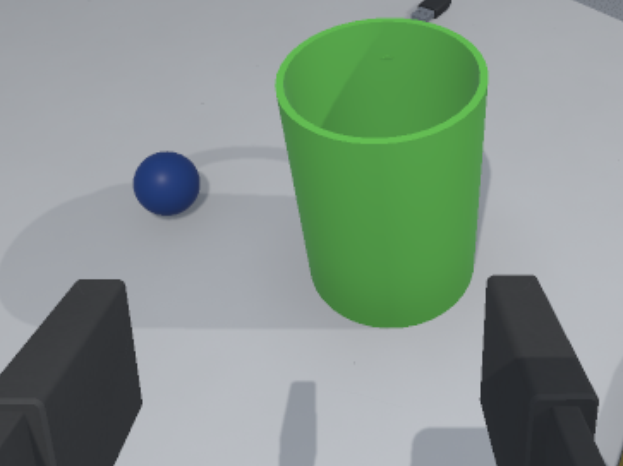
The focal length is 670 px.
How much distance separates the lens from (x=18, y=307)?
0.333 meters

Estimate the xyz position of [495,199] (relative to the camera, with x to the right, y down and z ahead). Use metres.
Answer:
(0.094, -0.017, 0.340)

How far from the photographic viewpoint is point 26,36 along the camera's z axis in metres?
0.502

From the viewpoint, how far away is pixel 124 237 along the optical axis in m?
0.355

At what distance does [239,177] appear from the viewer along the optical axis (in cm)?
37.4

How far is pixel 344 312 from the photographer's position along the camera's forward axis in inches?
11.91

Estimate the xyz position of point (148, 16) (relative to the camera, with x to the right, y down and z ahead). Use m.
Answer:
(-0.123, -0.164, 0.504)

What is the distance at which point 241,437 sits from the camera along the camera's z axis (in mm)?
275

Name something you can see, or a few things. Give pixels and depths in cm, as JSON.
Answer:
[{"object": "mug", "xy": [387, 191], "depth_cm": 23.4}, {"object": "plug", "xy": [431, 7], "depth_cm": 45.4}, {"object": "ball", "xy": [167, 184], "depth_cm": 33.7}]

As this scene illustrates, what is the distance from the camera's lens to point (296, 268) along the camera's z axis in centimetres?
32.7

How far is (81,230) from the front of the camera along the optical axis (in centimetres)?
36.2
